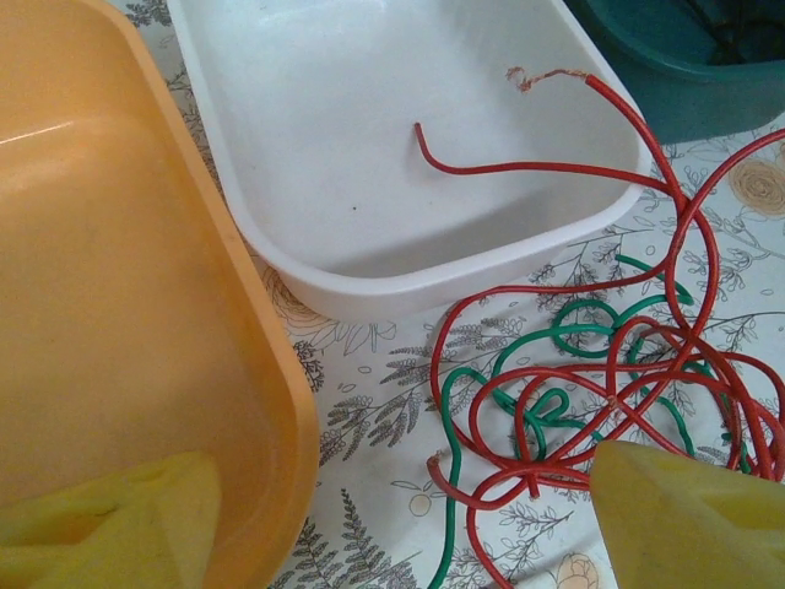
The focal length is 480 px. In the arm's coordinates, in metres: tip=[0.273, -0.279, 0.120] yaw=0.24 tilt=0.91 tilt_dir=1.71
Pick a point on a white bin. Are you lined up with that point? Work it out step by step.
White bin: pixel (368, 282)
Going straight down, the gripper lands at: (374, 498)
Error right in the image ≈ -0.007 m
Error up in the image ≈ 0.058 m
Image right, in the arm's axes = (cos(yaw), sin(yaw)) = (cos(0.24), sin(0.24)) = (0.971, 0.238)
Image up, in the arm's axes = (-sin(yaw), cos(yaw)) = (-0.238, 0.971)
Move = error right * image right + error up * image up = -0.007 * (0.971, 0.238) + 0.058 * (-0.238, 0.971) = (-0.021, 0.055) m
Goal = tip + move = (0.273, -0.279) + (-0.021, 0.055) = (0.252, -0.224) m
Distance to move = sqrt((-0.021)^2 + 0.055^2) = 0.059 m
Lined up (within 0.02 m)? 0.059 >= 0.02, so no
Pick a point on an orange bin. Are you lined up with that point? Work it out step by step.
Orange bin: pixel (123, 307)
Going straight down, the gripper lands at: (374, 498)
Error right in the image ≈ -0.108 m
Error up in the image ≈ 0.076 m
Image right, in the arm's axes = (cos(yaw), sin(yaw)) = (cos(0.24), sin(0.24)) = (0.971, 0.238)
Image up, in the arm's axes = (-sin(yaw), cos(yaw)) = (-0.238, 0.971)
Move = error right * image right + error up * image up = -0.108 * (0.971, 0.238) + 0.076 * (-0.238, 0.971) = (-0.123, 0.048) m
Goal = tip + move = (0.273, -0.279) + (-0.123, 0.048) = (0.150, -0.231) m
Distance to move = sqrt((-0.123)^2 + 0.048^2) = 0.132 m
Lined up (within 0.02 m)? 0.132 >= 0.02, so no
